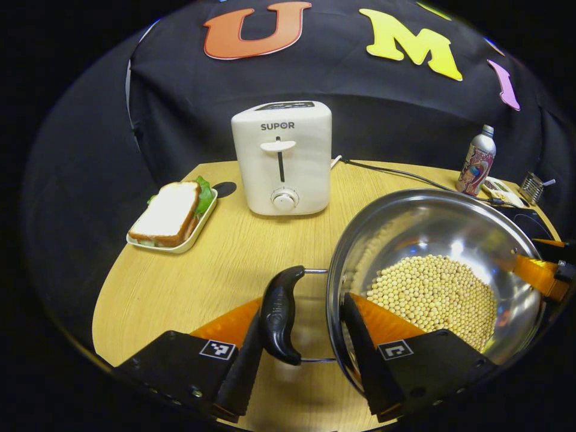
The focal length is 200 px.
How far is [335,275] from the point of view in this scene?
0.376 ft

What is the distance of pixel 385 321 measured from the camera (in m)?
0.09

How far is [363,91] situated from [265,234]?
46.9 cm

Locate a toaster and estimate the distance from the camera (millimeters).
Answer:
[282, 157], 202 millimeters

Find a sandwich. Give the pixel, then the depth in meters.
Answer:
(170, 213), 0.229 meters

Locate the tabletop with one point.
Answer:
(170,282)

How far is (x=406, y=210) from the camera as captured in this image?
6.18 inches

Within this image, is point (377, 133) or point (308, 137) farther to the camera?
point (377, 133)

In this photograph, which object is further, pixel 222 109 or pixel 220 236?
pixel 222 109

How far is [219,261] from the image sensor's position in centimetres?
20.5

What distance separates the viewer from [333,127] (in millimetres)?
447

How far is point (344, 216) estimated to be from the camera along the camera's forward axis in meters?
0.25

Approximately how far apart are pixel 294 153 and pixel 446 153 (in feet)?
1.89

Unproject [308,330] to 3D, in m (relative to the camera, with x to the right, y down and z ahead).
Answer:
(0.015, 0.114, 0.140)

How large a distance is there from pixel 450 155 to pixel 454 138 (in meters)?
0.07

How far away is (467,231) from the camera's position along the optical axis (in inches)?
5.83

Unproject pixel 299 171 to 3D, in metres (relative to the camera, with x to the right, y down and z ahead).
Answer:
(0.013, -0.058, 0.214)

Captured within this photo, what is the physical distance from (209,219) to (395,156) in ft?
1.69

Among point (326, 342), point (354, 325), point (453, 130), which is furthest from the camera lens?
point (453, 130)

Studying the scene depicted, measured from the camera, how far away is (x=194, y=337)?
69mm

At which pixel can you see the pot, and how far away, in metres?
[440, 240], 0.167 metres
